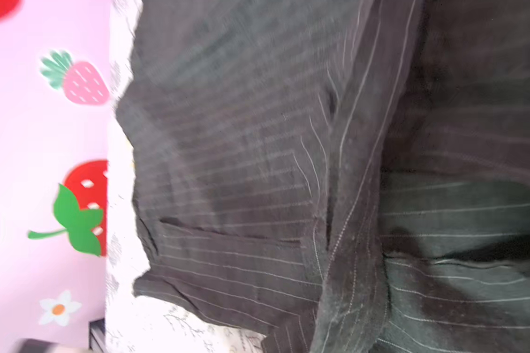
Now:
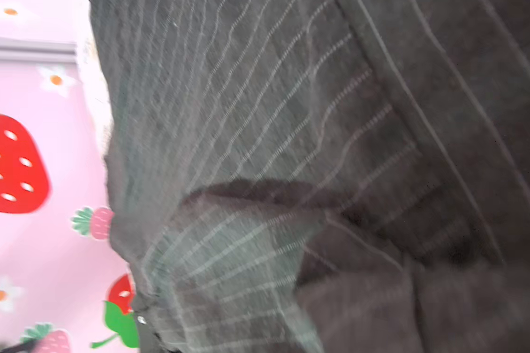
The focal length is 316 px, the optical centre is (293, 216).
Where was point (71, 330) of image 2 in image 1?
[4, 206]
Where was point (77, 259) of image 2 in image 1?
[36, 117]
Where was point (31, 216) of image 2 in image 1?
out of view
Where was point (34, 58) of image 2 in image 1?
out of view
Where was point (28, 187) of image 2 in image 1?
out of view
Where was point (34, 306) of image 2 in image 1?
out of view
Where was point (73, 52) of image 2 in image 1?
out of view
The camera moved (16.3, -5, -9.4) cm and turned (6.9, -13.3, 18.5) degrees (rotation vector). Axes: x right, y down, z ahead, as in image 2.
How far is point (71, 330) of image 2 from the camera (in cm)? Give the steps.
Same point in image 1: (4, 206)
Lens distortion: small, but non-square pixels can throw off triangulation
Depth by eye: about 63.1 cm
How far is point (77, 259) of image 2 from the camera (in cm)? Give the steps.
Same point in image 1: (36, 117)
Lens distortion: small, but non-square pixels can throw off triangulation
Depth by eye: about 64.3 cm
